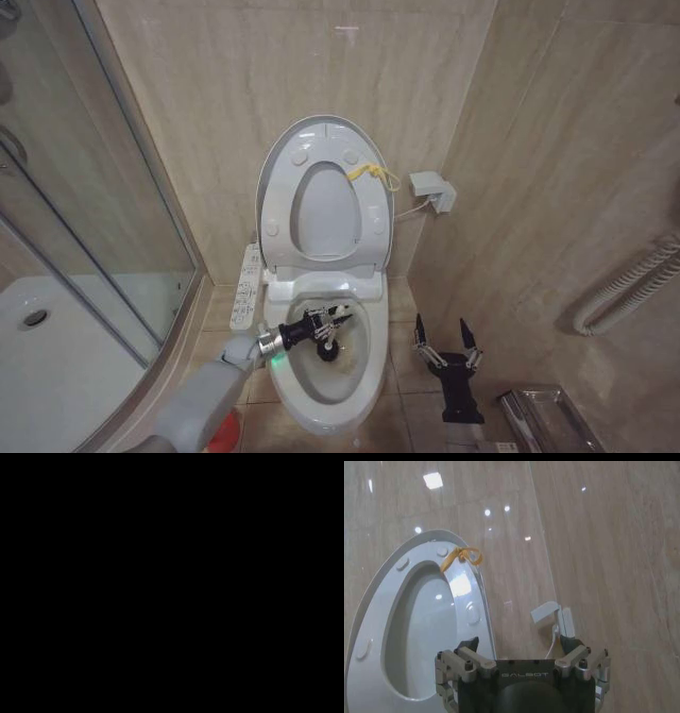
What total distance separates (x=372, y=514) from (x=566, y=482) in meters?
0.917

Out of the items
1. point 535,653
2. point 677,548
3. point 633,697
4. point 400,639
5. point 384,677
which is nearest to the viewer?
point 677,548

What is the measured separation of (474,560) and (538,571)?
0.390 metres

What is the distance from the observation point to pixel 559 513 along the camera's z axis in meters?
0.599

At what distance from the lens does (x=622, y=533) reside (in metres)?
0.310

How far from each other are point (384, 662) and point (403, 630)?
0.087 meters

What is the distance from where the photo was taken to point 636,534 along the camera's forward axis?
27.8 cm

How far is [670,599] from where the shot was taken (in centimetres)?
23.5

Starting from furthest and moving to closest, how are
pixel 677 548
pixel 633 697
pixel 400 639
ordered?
pixel 400 639, pixel 633 697, pixel 677 548

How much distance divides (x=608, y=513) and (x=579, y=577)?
193 mm

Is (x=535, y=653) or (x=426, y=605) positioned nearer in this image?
(x=426, y=605)

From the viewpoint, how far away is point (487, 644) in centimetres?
40.8

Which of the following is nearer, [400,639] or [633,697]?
[633,697]

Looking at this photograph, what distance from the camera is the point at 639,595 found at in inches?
11.43

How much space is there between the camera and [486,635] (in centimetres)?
41.3

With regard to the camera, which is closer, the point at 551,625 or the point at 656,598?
the point at 656,598

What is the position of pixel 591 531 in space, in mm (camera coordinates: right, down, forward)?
(193, -106, 408)

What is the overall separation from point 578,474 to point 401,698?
0.594 metres

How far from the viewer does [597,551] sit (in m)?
0.396

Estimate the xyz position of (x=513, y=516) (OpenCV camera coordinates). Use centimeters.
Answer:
(0.5, -27.7, 85.5)

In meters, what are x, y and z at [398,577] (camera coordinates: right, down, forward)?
(-0.353, -0.028, 0.525)

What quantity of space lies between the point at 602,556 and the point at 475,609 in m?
0.318

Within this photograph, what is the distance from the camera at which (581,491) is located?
1.394 feet
